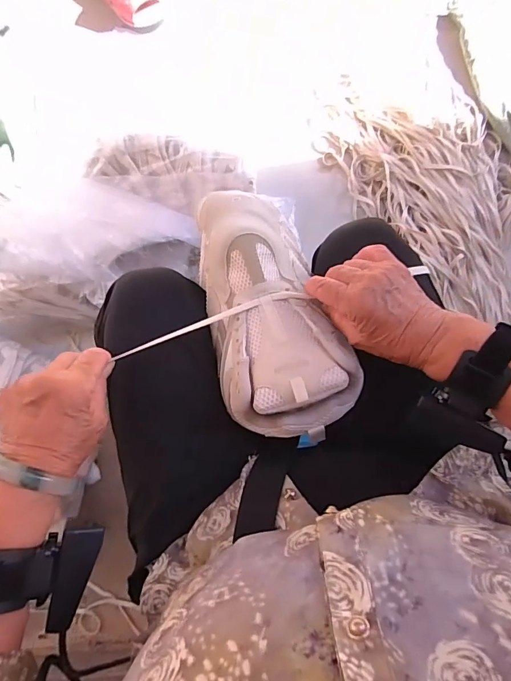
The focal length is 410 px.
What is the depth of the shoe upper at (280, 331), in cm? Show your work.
Edge pixels: (202, 199), (323, 438)
Real span ≈ 25.4 cm
Span in pixels = √((323 − 202)² + (438 − 199)²) = 268 px
Depth = focal length × real span ÷ span in pixels = 410 × 25.4 ÷ 268 = 38.9 cm
